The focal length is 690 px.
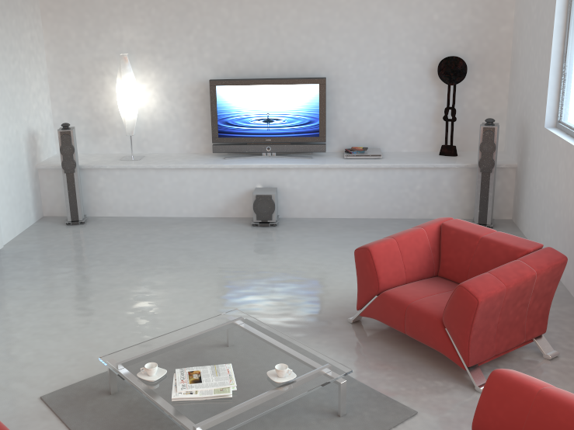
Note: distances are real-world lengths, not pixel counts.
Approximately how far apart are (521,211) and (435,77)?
6.03 feet

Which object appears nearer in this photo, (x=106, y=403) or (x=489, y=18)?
(x=106, y=403)

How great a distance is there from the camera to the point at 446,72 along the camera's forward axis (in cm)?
784

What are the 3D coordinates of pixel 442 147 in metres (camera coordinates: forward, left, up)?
(8.08, -1.79, 0.79)

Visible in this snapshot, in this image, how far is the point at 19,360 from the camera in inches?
192

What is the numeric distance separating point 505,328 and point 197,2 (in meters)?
5.27

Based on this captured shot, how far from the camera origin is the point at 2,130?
7208mm

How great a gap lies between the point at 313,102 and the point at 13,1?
3525 millimetres

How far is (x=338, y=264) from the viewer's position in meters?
6.62

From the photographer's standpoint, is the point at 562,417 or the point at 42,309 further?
the point at 42,309

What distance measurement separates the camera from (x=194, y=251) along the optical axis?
6.99 meters

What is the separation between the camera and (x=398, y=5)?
7845 millimetres

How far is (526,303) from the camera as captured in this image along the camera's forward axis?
468cm

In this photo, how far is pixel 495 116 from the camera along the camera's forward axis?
814 cm

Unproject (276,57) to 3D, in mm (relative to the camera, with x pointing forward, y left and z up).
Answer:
(8110, 121, 1854)

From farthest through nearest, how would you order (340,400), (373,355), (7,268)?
(7,268), (373,355), (340,400)

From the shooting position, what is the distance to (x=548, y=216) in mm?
6527

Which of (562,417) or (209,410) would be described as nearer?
(562,417)

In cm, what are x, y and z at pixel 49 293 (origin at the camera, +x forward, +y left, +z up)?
(601, 211, -70)

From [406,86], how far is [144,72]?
3.14 meters

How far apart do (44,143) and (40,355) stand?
401 cm

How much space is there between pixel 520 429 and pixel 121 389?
250 centimetres

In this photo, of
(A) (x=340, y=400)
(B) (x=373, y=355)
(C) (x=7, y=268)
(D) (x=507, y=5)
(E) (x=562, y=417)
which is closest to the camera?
(E) (x=562, y=417)
